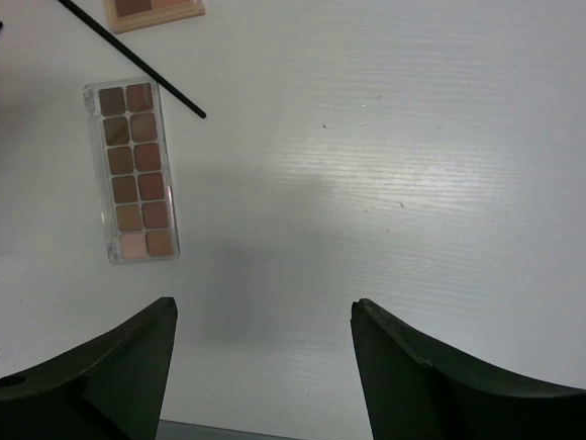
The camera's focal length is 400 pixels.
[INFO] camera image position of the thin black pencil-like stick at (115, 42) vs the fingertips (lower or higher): higher
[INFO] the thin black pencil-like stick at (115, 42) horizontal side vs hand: left
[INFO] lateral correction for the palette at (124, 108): left: 101 mm
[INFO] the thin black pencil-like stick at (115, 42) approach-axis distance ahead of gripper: 212 mm
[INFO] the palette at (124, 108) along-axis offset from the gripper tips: 183 mm
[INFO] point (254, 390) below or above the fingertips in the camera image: below
